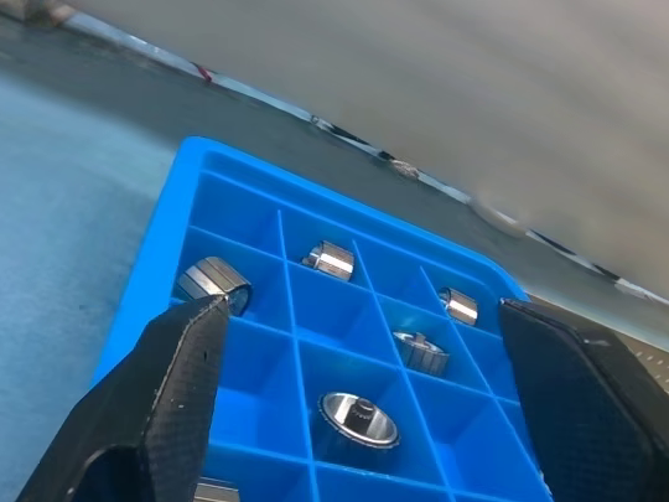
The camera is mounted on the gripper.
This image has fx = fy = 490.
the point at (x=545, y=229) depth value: 74.3 cm
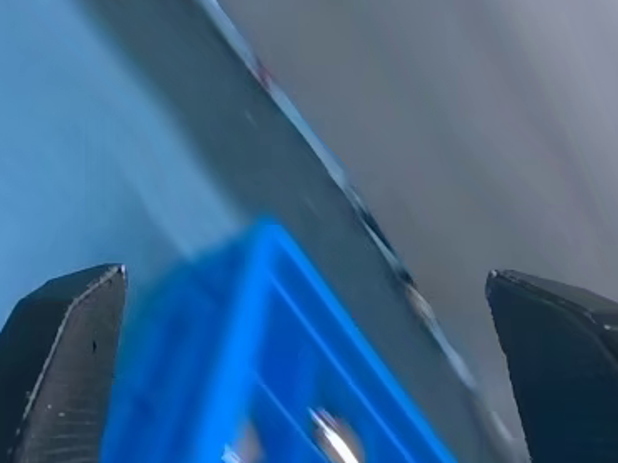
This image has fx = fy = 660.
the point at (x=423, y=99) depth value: 60.5 cm
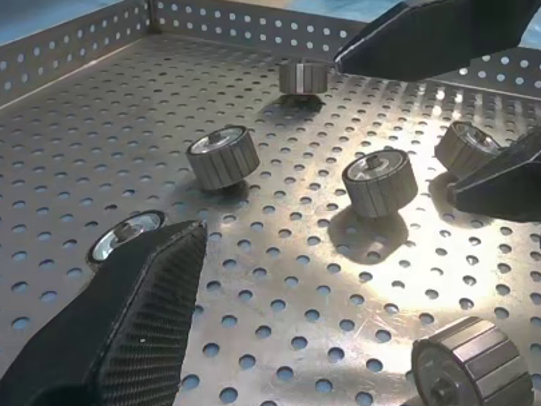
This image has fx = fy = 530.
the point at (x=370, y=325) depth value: 20.8 cm
